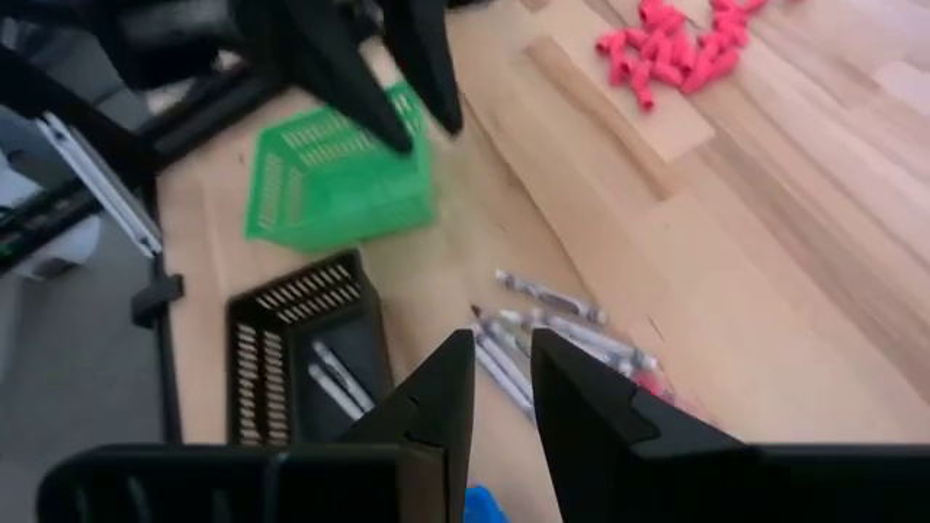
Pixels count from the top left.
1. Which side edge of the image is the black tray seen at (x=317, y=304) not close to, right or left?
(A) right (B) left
(A)
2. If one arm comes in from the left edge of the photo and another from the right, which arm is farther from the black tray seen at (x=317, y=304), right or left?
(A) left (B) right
(B)
